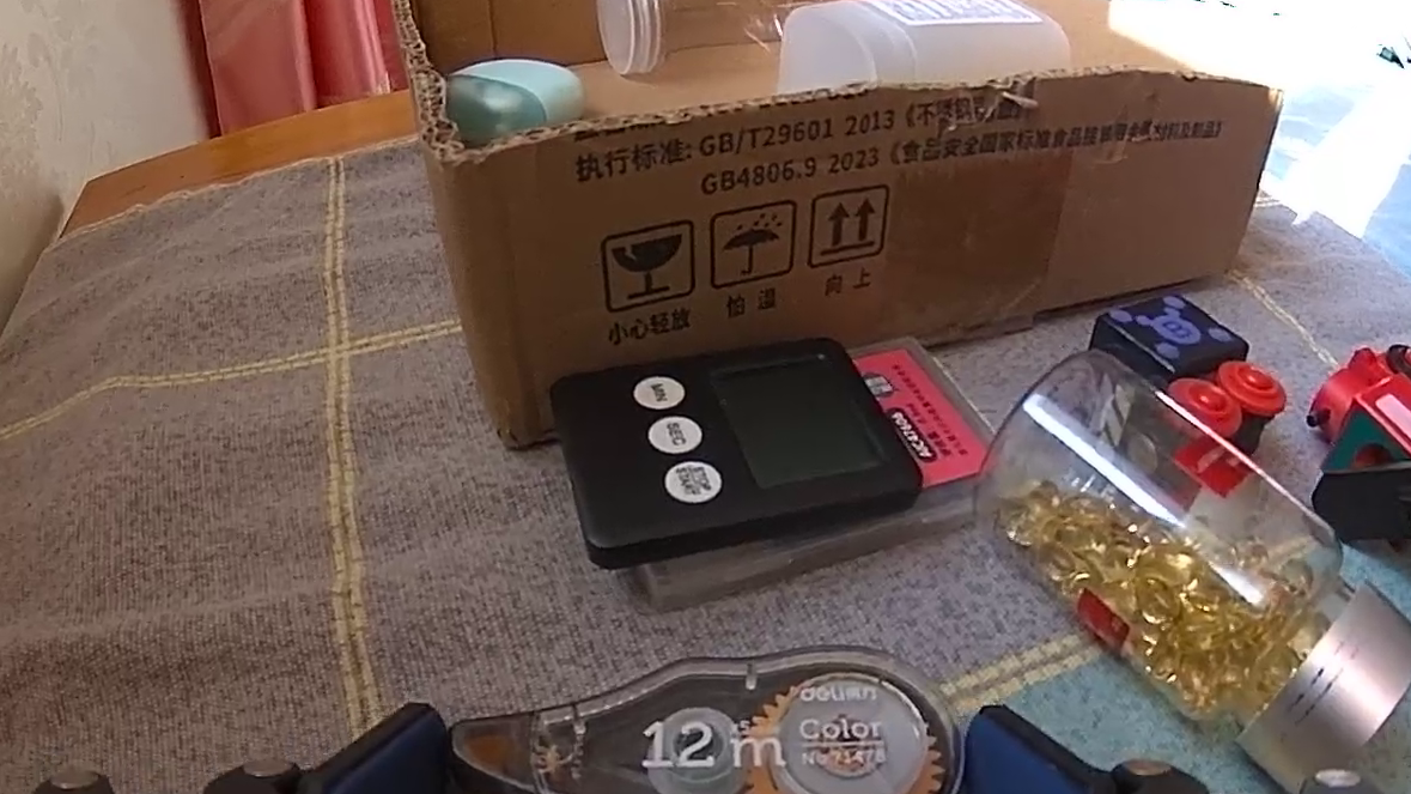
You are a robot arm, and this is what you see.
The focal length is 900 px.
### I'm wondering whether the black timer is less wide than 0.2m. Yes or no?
yes

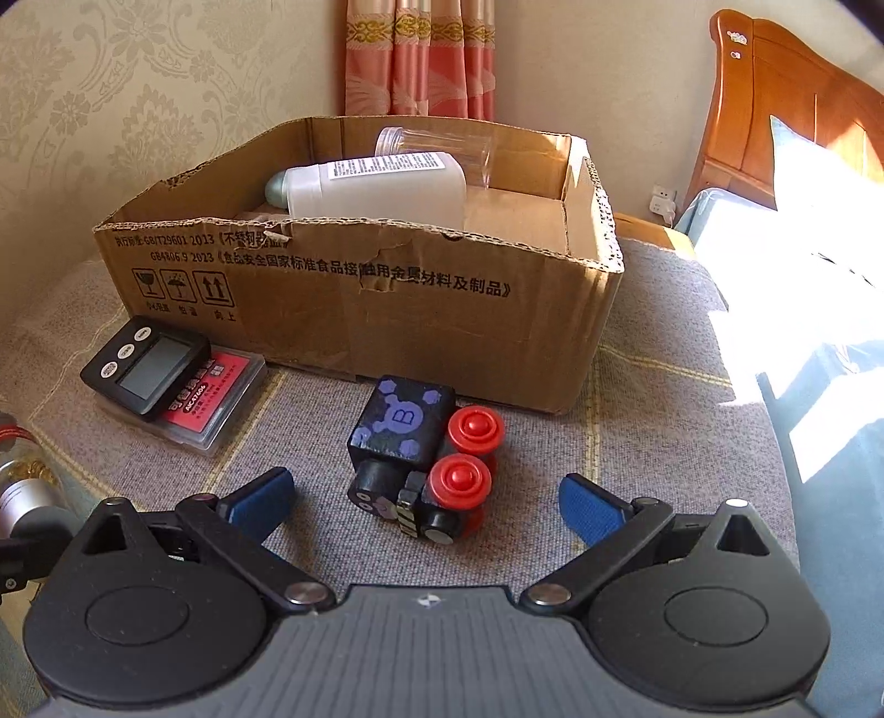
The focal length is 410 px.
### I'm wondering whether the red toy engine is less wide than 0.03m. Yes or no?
no

